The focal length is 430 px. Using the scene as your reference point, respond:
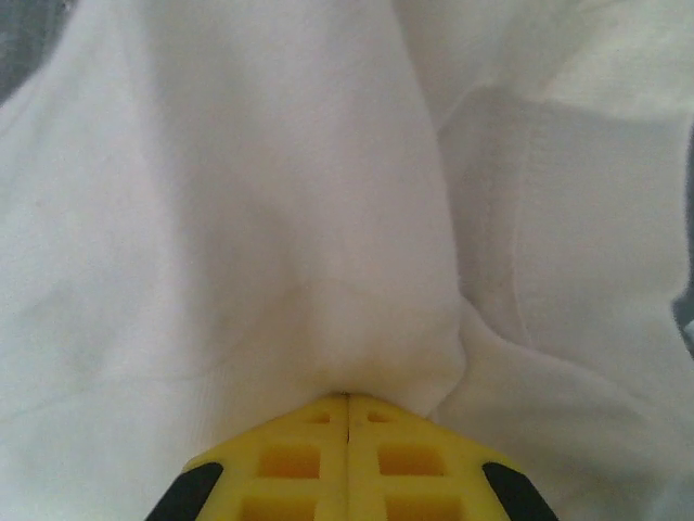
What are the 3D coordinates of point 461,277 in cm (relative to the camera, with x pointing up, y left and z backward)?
(-0.4, -2.1, -8.2)

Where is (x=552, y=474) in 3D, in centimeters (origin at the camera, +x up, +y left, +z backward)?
(-4.4, -4.1, -8.5)

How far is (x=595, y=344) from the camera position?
7.6cm

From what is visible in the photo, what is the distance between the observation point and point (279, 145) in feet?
0.269

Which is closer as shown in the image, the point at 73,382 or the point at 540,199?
the point at 540,199

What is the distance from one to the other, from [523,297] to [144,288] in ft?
0.257

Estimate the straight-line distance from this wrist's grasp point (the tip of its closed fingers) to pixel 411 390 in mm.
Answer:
16

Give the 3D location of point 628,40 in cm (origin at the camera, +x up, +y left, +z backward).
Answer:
(3.3, -4.2, -6.4)

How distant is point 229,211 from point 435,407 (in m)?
0.059

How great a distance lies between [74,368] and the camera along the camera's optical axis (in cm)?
10.3

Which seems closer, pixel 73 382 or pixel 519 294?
pixel 519 294

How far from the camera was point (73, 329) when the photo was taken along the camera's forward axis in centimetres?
10.0

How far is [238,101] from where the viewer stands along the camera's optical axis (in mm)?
82

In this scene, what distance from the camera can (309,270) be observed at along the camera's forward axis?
8.8cm

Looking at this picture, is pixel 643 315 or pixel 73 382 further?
pixel 73 382

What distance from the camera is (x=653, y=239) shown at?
0.070 metres

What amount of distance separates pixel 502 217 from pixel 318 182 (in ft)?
0.114

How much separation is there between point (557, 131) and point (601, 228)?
18 mm

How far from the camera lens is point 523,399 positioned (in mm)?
83

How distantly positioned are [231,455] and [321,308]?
0.106 feet

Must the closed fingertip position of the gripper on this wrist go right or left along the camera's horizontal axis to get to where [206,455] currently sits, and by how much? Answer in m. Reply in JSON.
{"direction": "left", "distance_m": 0.023}

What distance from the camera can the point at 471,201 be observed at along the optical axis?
0.077 metres

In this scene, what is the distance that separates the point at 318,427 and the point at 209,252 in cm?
4.0

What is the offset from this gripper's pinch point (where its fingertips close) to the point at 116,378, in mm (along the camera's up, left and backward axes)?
(6, 56, -7)
